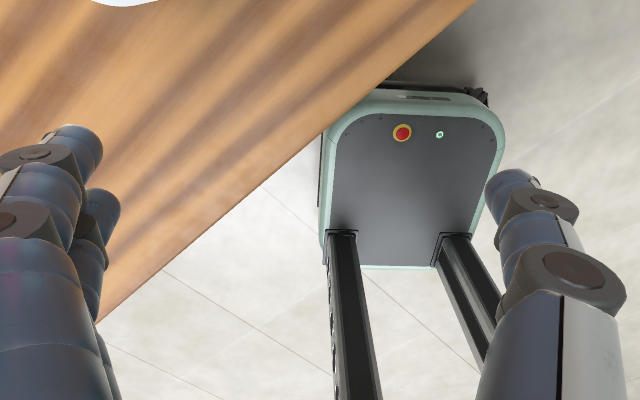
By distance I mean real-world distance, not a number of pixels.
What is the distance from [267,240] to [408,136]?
74.3cm

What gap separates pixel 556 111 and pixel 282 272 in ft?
3.800

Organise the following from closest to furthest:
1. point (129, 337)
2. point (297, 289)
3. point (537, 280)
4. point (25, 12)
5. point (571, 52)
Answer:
point (537, 280)
point (25, 12)
point (571, 52)
point (297, 289)
point (129, 337)

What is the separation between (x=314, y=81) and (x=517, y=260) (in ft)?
0.959

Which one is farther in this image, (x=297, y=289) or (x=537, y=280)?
(x=297, y=289)

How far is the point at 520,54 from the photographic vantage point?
106.6cm

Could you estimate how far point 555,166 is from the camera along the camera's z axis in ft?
4.193

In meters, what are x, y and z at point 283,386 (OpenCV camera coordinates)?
(-0.203, 1.037, 1.995)

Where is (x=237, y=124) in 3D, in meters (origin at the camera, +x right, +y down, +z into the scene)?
(-0.085, -0.077, 0.368)

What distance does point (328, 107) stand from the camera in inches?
14.20

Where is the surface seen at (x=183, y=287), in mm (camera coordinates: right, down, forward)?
(-591, 379, 1554)

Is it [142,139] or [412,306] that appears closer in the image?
[142,139]

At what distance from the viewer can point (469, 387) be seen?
2.053m

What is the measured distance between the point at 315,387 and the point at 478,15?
1919 mm

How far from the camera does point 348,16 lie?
316mm

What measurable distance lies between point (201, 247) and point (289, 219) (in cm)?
38.1

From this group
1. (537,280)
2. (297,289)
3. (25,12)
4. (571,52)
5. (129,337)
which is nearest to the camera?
(537,280)

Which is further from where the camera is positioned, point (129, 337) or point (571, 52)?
point (129, 337)

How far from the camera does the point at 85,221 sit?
0.353ft

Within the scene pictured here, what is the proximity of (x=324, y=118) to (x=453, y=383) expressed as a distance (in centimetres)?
213.7

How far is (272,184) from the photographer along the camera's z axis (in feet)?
4.219

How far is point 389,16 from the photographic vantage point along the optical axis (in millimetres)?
317

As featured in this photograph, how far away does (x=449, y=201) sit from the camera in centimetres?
103.2
